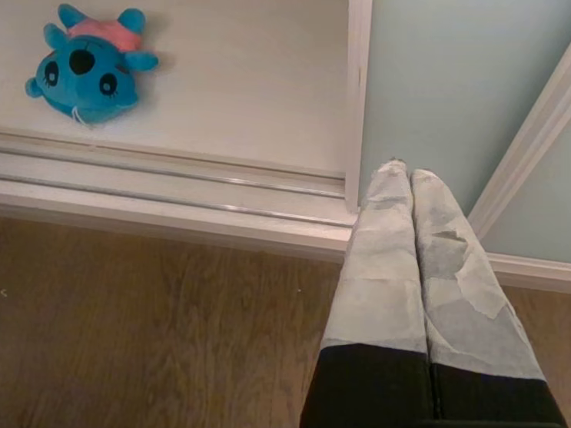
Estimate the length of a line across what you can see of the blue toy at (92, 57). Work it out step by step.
Physical span ≈ 14.0 cm
Opposite edges: (44, 31), (135, 80)
Span in pixels = √((135 − 44)² + (80 − 31)²) = 103 px
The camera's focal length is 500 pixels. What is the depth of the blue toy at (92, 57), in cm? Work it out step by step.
Distance = focal length × physical span / span in pixels = 500 × 14.0 / 103 = 68.0 cm
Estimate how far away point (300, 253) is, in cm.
69.7
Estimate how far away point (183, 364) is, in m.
0.64
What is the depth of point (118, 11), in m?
0.76
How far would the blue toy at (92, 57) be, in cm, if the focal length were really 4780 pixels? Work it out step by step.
Distance = focal length × physical span / span in pixels = 4780 × 14.0 / 103 = 649.7 cm
